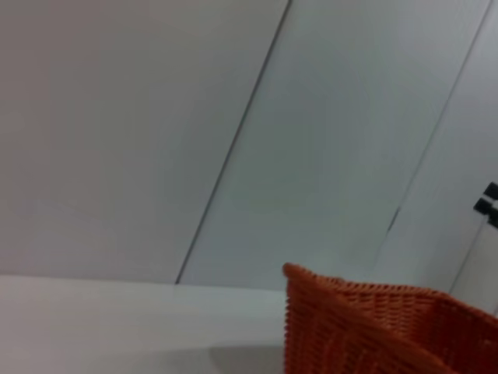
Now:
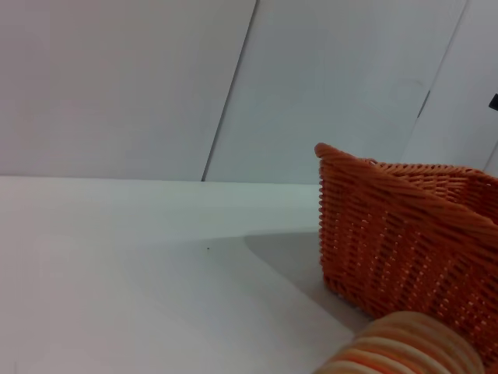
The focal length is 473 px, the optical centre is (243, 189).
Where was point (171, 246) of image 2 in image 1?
[135, 356]
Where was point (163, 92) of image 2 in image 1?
[145, 199]
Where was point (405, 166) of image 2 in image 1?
[371, 286]
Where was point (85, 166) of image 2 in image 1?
[60, 265]
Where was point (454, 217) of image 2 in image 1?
[407, 353]
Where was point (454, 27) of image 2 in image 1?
[422, 154]
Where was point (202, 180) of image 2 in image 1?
[177, 282]
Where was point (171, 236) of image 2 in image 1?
[136, 345]
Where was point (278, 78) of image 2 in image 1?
[257, 191]
